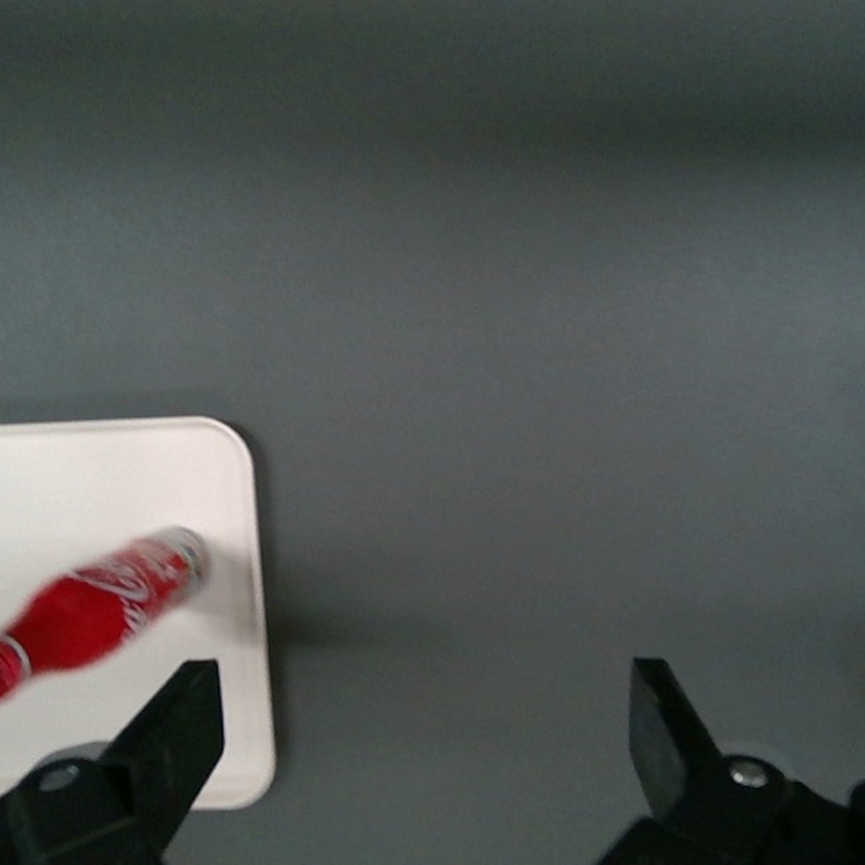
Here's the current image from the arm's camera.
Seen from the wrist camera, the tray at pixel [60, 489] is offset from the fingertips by 26.4 cm to the left.
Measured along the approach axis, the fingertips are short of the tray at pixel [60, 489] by 31.0 cm.
